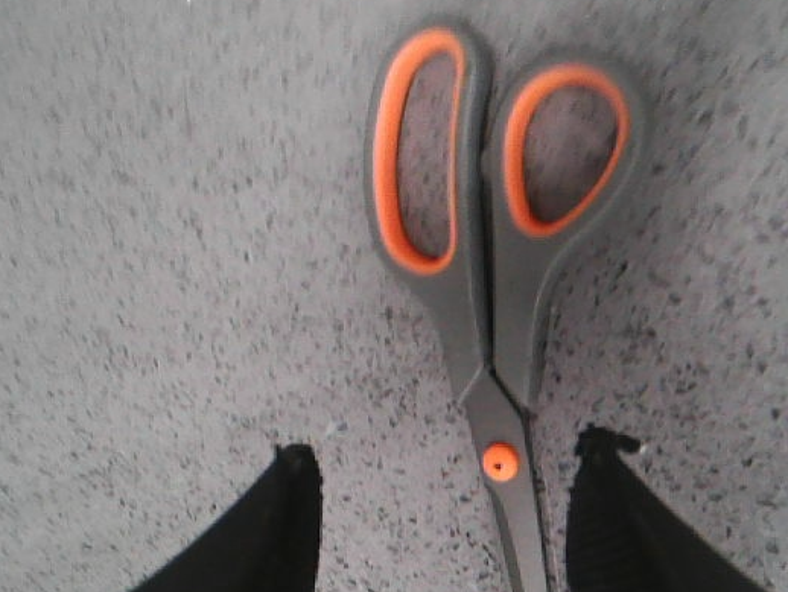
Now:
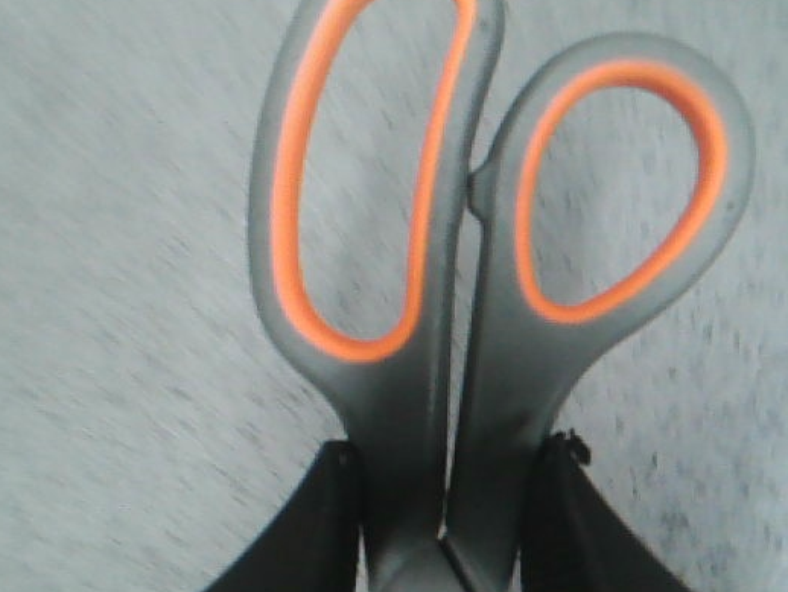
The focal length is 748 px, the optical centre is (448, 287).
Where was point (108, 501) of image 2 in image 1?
[52, 261]
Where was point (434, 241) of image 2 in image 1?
moved
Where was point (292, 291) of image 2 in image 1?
moved
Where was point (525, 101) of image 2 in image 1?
moved
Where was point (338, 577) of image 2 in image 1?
on the gripper
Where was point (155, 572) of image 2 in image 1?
[102, 335]
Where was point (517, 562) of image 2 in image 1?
on the gripper
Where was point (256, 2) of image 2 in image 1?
out of view
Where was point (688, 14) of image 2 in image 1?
out of view
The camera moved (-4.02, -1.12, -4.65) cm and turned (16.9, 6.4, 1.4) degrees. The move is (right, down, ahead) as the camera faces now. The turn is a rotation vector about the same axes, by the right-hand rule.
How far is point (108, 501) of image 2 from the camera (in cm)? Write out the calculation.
Match in image 1: (52, 261)
Lens distortion: small
Without the rotation = (52, 261) rotated by (-16.9, -6.4, -1.4) degrees = (-78, 505)
Disparity in x = -78 - 108 = -186 px
Pixels from centre = -78 - 448 = -526 px
Depth = (focal length * move right - pixels from centre * move ahead) / disparity = (748 * (-4.02) - (-526) * (-4.65)) / (-186) = (-3006.96 - 2445.9) / (-186) = -5452.86 / (-186) = 29.3 cm
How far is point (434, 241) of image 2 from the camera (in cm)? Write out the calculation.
Match in image 1: it moved, so can't triangulate
Estimated depth ~ 10.9 cm
